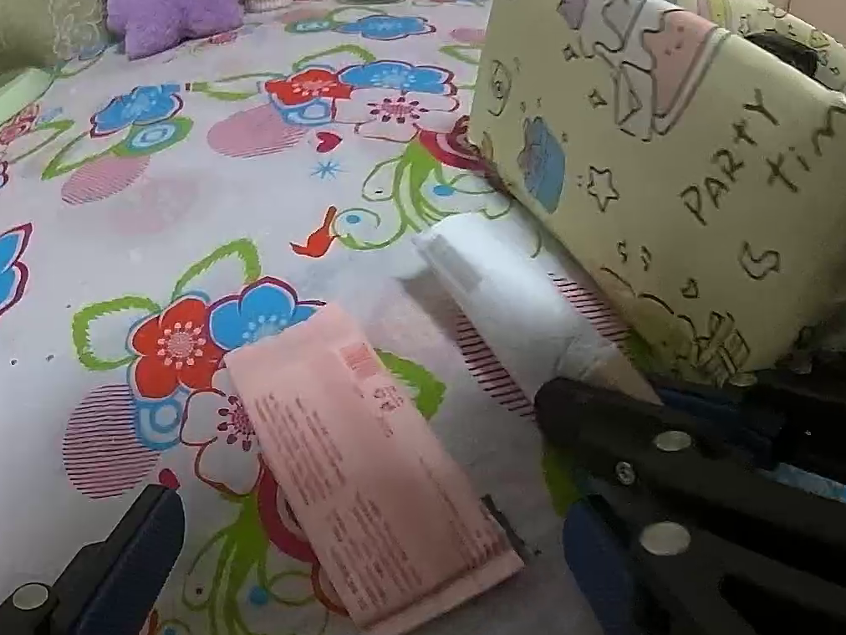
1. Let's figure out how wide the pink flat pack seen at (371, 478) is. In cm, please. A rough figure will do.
4 cm
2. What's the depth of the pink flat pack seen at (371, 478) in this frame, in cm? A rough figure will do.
12 cm
